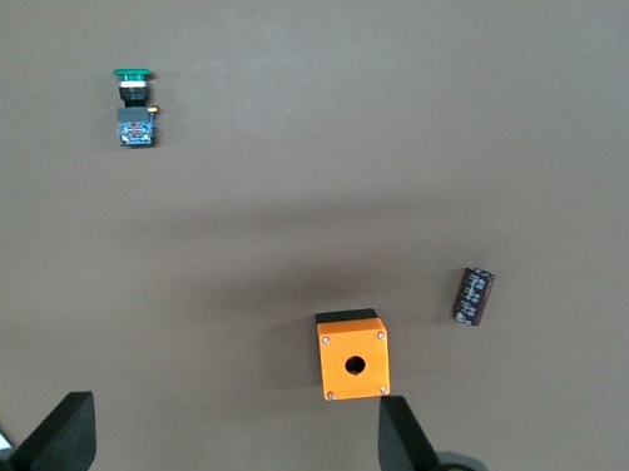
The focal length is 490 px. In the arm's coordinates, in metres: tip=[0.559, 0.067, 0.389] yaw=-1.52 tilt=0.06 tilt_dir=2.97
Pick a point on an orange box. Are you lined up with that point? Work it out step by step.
Orange box: pixel (352, 336)
Where the gripper would land: (265, 223)
Gap right in the picture ~ 0.092 m
Gap up in the picture ~ -0.114 m
Picture right, in the arm's axes = (cos(yaw), sin(yaw)) = (cos(-1.52), sin(-1.52)) = (0.051, -0.999)
Picture up, in the arm's axes = (-sin(yaw), cos(yaw)) = (0.999, 0.051)
Move = gap right * picture right + gap up * picture up = 0.092 * (0.051, -0.999) + (-0.114) * (0.999, 0.051) = (-0.109, -0.098) m
Goal = tip + move = (0.559, 0.067) + (-0.109, -0.098) = (0.450, -0.031) m
Length of the move = sqrt((-0.109)**2 + (-0.098)**2) = 0.147 m
Lined up (within 0.02 m)? 0.147 >= 0.02, so no
